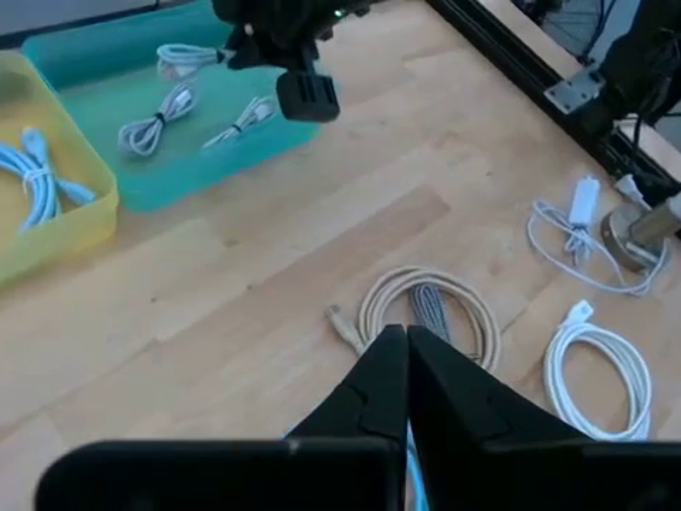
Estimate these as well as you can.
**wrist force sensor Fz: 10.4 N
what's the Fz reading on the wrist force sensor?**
The wrist force sensor reads 10.4 N on Fz.

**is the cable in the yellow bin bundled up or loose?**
bundled up

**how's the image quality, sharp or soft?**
It's a bit soft and low-res, but the main items are still easy to make out.

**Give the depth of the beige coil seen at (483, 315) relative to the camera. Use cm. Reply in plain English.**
48.2 cm, roughly.

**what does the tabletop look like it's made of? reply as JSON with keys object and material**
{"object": "tabletop", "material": "wood"}

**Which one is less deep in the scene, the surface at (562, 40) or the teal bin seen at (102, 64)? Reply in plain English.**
The teal bin seen at (102, 64), it seems.

